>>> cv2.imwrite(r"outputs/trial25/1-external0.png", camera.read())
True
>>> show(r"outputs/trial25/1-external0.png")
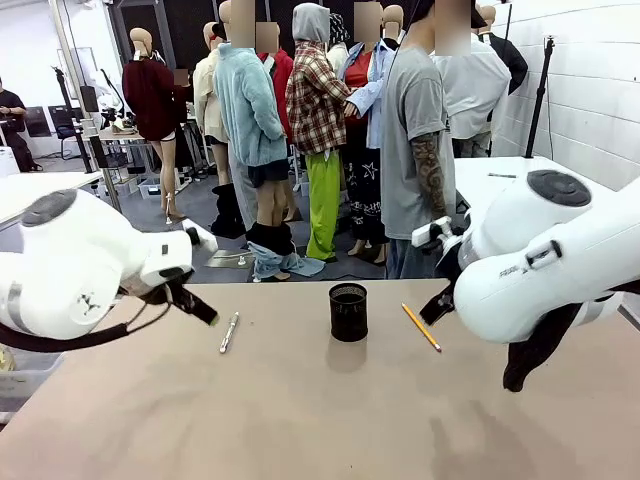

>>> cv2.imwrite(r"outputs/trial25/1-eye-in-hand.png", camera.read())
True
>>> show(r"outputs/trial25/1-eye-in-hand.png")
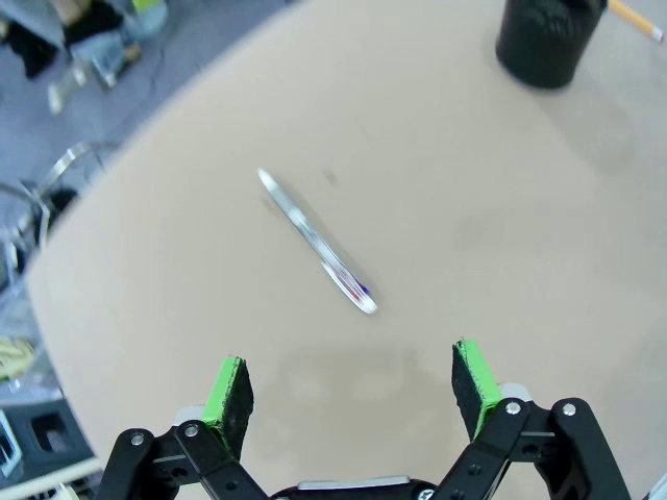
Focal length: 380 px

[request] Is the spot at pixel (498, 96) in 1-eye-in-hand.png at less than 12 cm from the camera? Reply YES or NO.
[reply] NO
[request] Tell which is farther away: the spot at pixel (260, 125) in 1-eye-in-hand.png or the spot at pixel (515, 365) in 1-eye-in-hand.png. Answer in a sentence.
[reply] Of the spot at pixel (260, 125) in 1-eye-in-hand.png and the spot at pixel (515, 365) in 1-eye-in-hand.png, the more distant from the viewpoint is the spot at pixel (260, 125) in 1-eye-in-hand.png.
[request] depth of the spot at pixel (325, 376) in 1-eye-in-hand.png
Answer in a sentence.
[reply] In camera coordinates, the spot at pixel (325, 376) in 1-eye-in-hand.png has a depth of 27.9 cm.
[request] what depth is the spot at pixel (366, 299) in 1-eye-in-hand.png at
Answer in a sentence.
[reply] Seen from the camera, the spot at pixel (366, 299) in 1-eye-in-hand.png lies at a depth of 27.7 cm.
